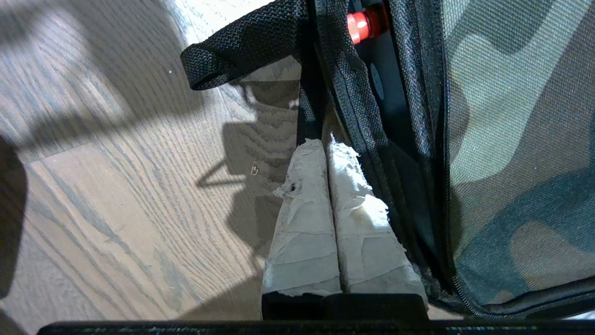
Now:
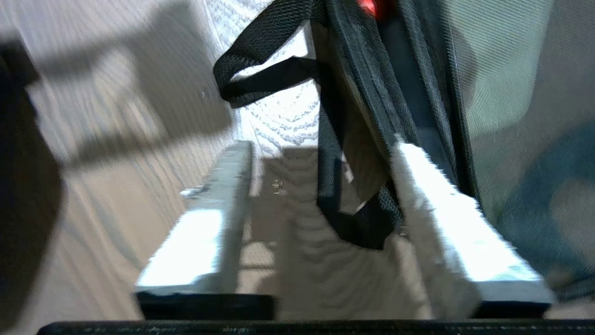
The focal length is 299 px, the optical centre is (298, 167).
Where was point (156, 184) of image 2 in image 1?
[127, 166]
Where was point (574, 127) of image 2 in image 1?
[545, 181]
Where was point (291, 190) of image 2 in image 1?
[268, 171]
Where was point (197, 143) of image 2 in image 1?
[168, 125]
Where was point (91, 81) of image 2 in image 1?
[31, 53]
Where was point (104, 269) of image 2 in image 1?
[83, 246]
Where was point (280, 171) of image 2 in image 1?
[257, 153]
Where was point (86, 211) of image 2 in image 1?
[54, 193]
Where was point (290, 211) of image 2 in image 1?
[268, 190]
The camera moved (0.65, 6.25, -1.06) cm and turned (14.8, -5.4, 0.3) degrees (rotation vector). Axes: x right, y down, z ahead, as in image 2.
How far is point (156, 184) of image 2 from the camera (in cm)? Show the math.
Match in image 1: (127, 166)
Lens distortion: small
Corrected for the turn = (127, 166) rotated by (-14.8, 5.4, -0.3) degrees = (158, 244)
Disparity in y = 244 − 184 = 60 px
Pixels from centre = 244 − 167 = 77 px
Depth = (focal length × move down − pixels from centre × move ahead) ÷ disparity = (299 × 6.25 − 77 × (-1.06)) ÷ 60 = (1868.75 − (-81.62)) ÷ 60 = 1950.37 ÷ 60 = 32.5 cm
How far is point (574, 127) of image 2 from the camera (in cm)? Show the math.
Match in image 1: (545, 181)
Lens distortion: small
Corrected for the turn = (545, 181) rotated by (-14.8, 5.4, -0.3) degrees = (611, 265)
Disparity in y = 265 − 127 = 138 px
Pixels from centre = 265 − 167 = 98 px
Depth = (focal length × move down − pixels from centre × move ahead) ÷ disparity = (299 × 6.25 − 98 × (-1.06)) ÷ 138 = (1868.75 − (-103.88)) ÷ 138 = 1972.63 ÷ 138 = 14.3 cm
